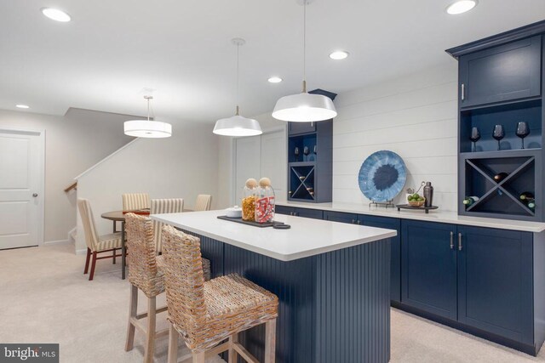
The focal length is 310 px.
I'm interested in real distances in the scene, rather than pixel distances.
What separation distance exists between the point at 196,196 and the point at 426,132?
4.62 metres

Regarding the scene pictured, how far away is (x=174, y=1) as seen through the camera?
208cm

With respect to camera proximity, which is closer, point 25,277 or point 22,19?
point 22,19

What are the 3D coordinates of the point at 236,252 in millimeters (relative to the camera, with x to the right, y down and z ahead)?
(-248, 483, 2090)

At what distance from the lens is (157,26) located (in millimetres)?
2420

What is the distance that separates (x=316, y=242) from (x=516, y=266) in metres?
1.70

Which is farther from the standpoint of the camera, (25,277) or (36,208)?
(36,208)

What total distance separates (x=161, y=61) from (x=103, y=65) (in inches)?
25.4

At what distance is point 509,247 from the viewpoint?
2.25 m

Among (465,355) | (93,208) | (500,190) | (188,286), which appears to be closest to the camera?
(188,286)

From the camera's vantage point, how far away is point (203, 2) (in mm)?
2100

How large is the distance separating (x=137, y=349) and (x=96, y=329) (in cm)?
56

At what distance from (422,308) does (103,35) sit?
365 centimetres

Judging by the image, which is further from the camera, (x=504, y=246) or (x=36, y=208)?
(x=36, y=208)

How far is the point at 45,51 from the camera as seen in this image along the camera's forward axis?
2.89 meters

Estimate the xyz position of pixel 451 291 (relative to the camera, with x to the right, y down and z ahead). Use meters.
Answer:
(1.51, 0.92, 2.57)

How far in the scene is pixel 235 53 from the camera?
2.93 metres

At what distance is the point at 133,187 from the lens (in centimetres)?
560

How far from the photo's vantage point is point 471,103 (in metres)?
2.65

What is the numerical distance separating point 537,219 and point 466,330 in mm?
1053

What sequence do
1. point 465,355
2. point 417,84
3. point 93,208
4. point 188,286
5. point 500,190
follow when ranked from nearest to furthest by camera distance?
point 188,286, point 465,355, point 500,190, point 417,84, point 93,208

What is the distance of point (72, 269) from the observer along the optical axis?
4.21 metres

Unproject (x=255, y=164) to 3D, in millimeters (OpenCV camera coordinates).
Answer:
(-331, -323, 5793)
